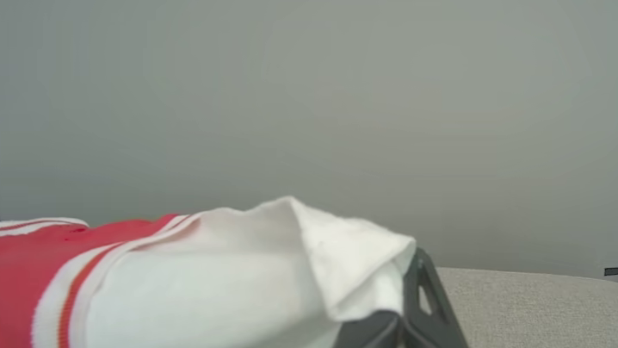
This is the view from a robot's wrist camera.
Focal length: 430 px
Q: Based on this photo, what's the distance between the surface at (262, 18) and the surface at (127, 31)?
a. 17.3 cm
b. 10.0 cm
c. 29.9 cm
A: a. 17.3 cm
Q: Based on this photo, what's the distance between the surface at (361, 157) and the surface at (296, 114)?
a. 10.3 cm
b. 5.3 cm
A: a. 10.3 cm
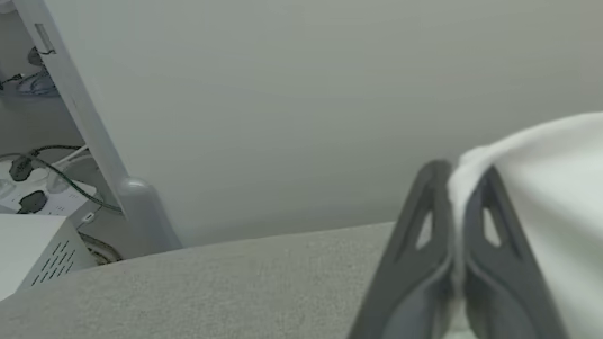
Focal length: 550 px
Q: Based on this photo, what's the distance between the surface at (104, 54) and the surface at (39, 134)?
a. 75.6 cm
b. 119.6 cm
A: a. 75.6 cm
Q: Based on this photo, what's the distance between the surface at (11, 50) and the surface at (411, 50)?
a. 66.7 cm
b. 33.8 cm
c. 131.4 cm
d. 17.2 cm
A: c. 131.4 cm
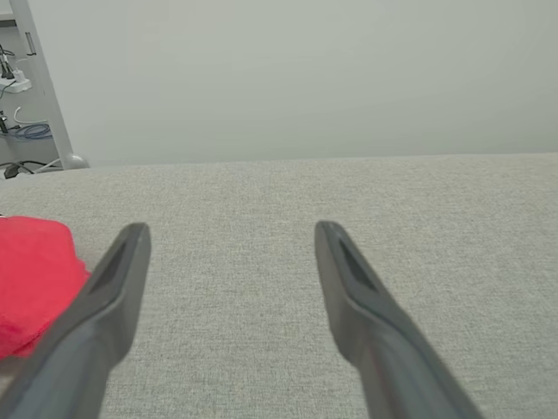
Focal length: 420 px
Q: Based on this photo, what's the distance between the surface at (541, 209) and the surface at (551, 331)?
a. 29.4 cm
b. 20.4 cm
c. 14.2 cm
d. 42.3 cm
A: c. 14.2 cm
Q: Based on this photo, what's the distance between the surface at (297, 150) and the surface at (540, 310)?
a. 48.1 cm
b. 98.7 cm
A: a. 48.1 cm
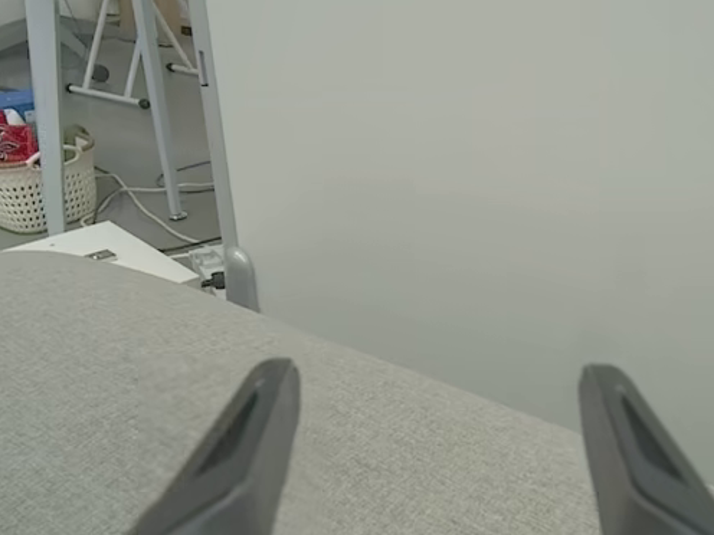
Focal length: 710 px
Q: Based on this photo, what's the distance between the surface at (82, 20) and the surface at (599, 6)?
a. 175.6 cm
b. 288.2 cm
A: b. 288.2 cm
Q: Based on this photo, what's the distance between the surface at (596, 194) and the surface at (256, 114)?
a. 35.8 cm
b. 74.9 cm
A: a. 35.8 cm
